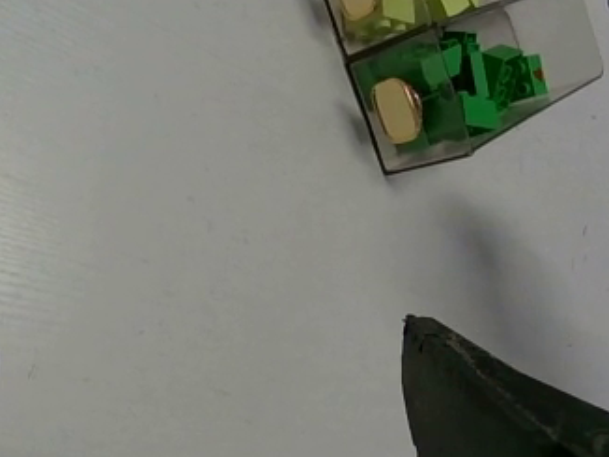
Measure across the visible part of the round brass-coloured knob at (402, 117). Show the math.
Real size ≈ 3.9 cm
Edge pixels: (386, 79), (412, 139)
Size in the image = √((412 − 386)² + (139 − 79)²) = 65 px
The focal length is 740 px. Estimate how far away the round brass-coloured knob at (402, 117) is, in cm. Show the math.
Distance from the camera = focal length × real size / size in the image = 740 × 3.9 / 65 = 44.4 cm
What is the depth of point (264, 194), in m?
0.413
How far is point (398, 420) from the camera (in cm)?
45.6
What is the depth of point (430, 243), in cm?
50.0
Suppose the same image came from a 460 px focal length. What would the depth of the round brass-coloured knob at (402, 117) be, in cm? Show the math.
Distance from the camera = focal length × real size / size in the image = 460 × 3.9 / 65 = 27.6 cm
